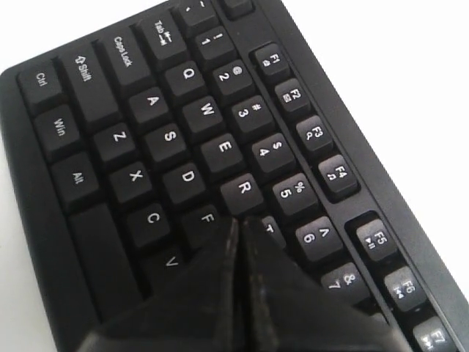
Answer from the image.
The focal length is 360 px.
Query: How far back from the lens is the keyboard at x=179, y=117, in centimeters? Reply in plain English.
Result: 15.4 cm or so.
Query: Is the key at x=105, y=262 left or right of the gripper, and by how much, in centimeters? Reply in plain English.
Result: For the key at x=105, y=262: 5.1 cm to the left.
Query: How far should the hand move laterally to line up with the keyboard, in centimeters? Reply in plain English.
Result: For the keyboard: 2.4 cm to the left.
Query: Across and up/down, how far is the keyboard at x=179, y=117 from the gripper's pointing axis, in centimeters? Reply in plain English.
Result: Aligning the claw with the keyboard at x=179, y=117 in the tool frame takes 2.4 cm to the left and 3.7 cm up.
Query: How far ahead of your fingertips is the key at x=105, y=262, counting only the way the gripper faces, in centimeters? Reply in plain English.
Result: Something like 1.6 cm.
